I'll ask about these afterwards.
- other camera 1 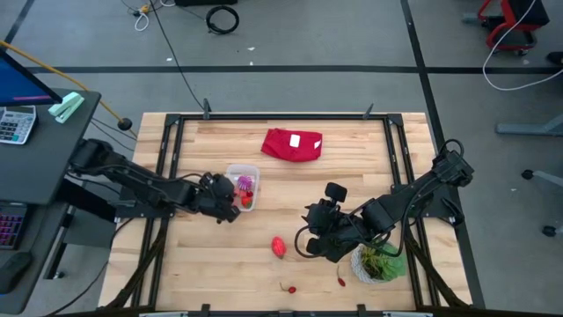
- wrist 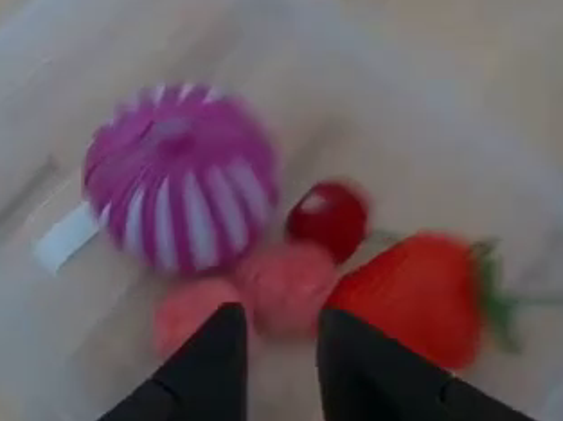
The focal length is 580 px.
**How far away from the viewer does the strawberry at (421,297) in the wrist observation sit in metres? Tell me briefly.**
Around 0.142 meters.

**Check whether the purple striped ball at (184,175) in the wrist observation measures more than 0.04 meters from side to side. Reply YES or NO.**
YES

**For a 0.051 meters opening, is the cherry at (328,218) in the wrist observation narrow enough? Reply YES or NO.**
YES

